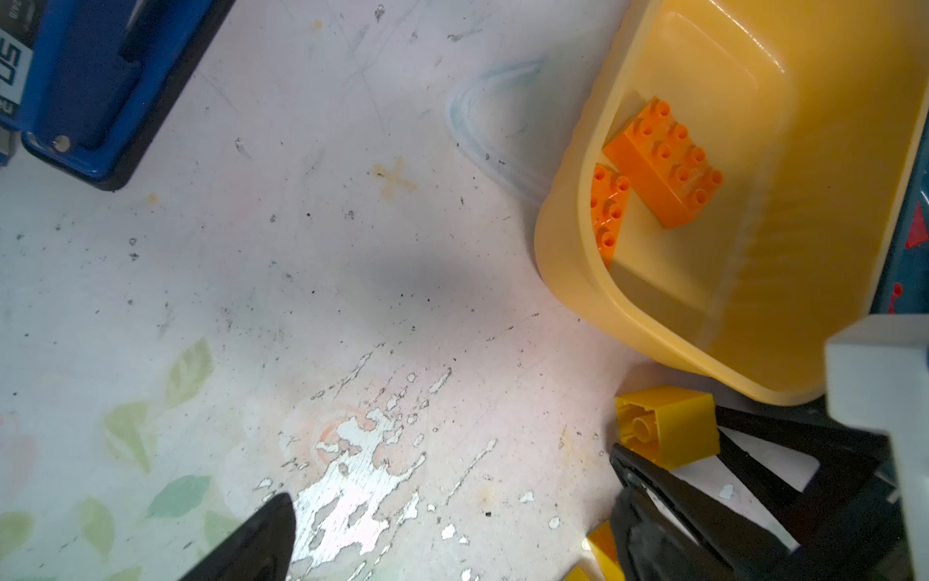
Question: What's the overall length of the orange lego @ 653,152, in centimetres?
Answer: around 6.4cm

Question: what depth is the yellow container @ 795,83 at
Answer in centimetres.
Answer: around 22.7cm

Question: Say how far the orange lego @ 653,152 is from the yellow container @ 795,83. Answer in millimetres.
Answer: around 145mm

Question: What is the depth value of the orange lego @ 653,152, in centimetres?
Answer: around 18.5cm

